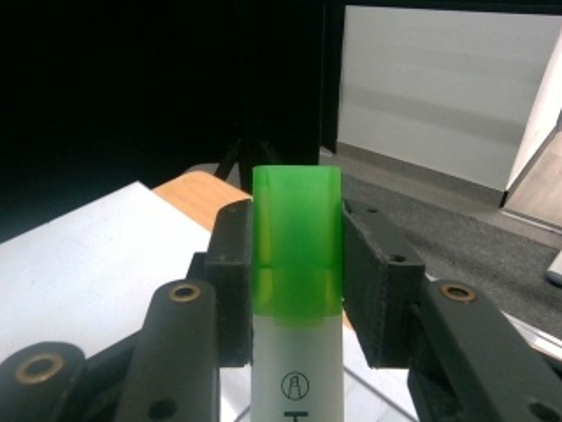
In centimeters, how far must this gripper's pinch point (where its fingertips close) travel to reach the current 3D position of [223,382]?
21.0

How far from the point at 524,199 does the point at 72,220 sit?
1.710m

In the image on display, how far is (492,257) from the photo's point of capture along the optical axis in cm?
133.7

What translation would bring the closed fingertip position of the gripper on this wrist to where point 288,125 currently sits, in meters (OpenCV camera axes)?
(0.022, -0.301, 1.213)

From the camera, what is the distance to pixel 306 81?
1198 millimetres

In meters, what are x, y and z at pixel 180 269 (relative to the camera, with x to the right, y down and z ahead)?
(-0.101, 0.059, 0.378)

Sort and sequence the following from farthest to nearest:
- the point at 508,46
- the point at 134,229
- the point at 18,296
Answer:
the point at 508,46 > the point at 134,229 > the point at 18,296

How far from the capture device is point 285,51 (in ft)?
3.863

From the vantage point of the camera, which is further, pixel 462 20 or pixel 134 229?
pixel 462 20

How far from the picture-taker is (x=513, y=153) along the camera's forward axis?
1456mm

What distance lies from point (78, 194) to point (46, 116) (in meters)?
0.193

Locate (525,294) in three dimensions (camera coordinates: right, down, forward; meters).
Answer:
(0.750, 0.256, 1.200)

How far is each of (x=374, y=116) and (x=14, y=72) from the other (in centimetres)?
141.0

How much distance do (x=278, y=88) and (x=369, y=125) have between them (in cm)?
66.3

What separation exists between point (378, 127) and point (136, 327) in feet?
5.304

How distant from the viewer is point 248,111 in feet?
4.276

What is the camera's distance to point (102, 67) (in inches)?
32.37

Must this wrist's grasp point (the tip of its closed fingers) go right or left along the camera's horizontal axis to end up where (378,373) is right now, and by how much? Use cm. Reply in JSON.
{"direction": "right", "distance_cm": 6.8}

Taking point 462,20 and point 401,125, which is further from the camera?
point 401,125

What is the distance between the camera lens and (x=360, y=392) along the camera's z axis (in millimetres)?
273

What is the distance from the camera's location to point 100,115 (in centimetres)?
86.0

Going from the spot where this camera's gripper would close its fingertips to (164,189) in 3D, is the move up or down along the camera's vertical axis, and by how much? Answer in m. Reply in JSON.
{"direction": "up", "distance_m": 0.037}

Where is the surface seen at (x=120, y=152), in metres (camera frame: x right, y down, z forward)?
(-0.404, -0.148, 0.939)

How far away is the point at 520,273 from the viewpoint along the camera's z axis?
1.273 meters

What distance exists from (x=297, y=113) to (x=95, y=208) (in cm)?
91.7

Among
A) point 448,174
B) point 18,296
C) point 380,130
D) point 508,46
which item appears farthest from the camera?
point 380,130

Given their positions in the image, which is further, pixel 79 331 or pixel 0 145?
pixel 0 145
